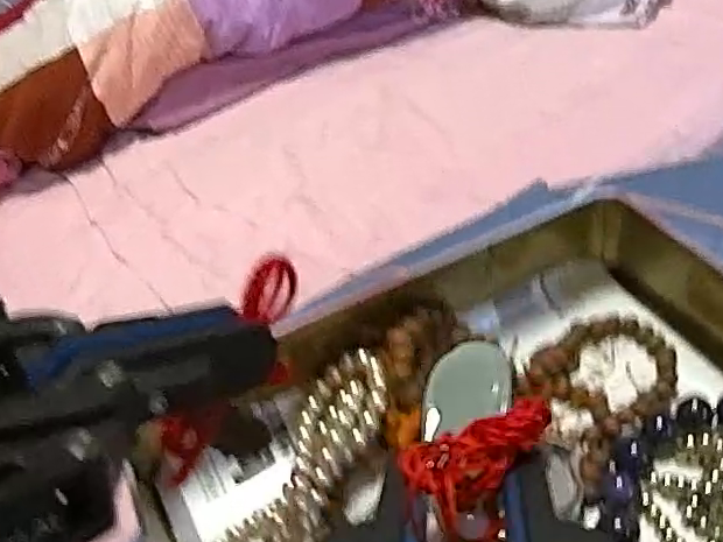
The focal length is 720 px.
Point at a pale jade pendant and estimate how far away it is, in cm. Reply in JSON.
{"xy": [463, 388], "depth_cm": 13.4}
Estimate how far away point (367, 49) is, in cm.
94.2
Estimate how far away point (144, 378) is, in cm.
14.1
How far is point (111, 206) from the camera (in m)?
0.729
